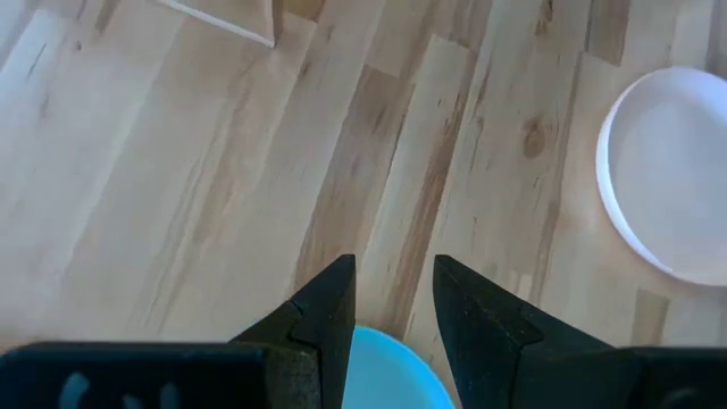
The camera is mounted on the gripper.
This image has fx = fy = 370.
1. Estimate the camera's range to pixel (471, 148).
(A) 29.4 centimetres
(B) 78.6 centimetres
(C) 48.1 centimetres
A
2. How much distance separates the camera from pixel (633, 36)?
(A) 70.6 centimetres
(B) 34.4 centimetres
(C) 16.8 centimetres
B
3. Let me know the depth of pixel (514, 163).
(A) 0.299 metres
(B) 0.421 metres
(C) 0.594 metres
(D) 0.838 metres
A
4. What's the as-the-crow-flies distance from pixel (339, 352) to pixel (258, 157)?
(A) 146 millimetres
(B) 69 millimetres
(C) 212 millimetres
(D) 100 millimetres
C
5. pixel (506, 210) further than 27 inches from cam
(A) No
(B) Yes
A
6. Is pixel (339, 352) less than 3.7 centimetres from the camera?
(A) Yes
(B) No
B
